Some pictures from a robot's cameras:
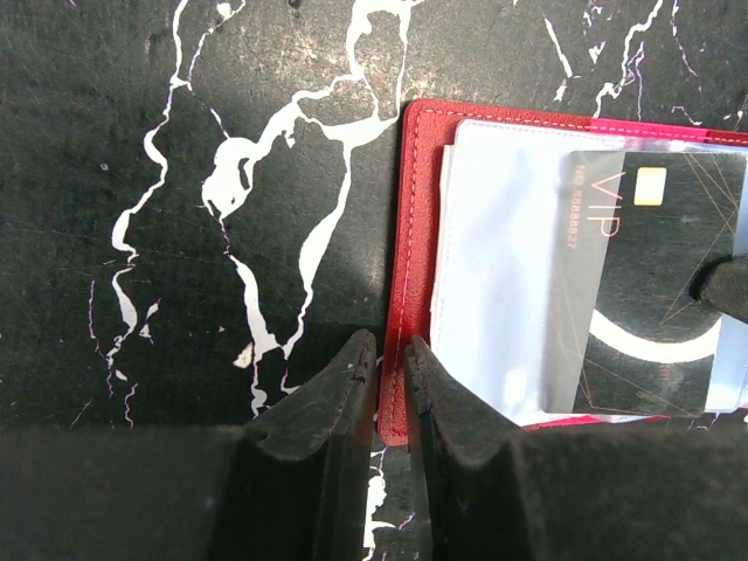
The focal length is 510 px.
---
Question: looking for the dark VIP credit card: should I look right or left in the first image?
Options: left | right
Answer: right

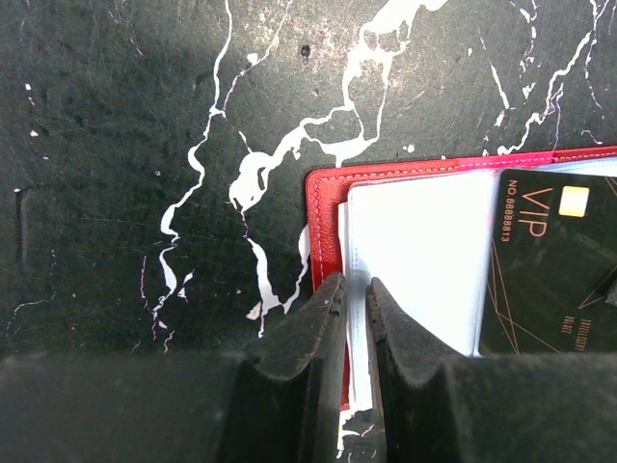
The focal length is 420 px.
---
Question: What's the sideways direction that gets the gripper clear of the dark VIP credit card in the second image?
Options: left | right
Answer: left

